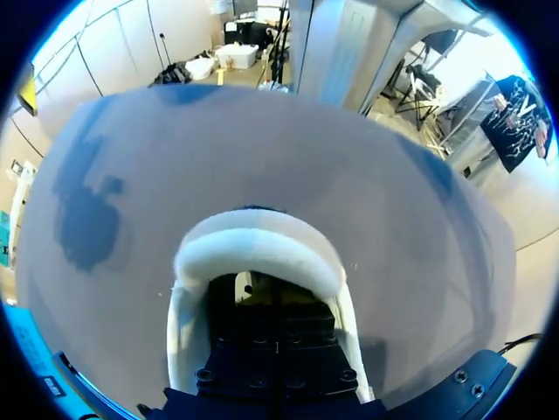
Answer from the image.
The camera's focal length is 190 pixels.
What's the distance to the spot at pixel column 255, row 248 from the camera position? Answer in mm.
It's about 61 mm away.
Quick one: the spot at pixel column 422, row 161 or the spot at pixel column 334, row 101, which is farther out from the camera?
the spot at pixel column 334, row 101
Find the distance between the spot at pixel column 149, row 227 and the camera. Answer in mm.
It's about 156 mm away.
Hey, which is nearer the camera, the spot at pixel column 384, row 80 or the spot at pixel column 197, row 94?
The closer one is the spot at pixel column 197, row 94.
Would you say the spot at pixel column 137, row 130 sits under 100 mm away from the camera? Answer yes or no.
No.
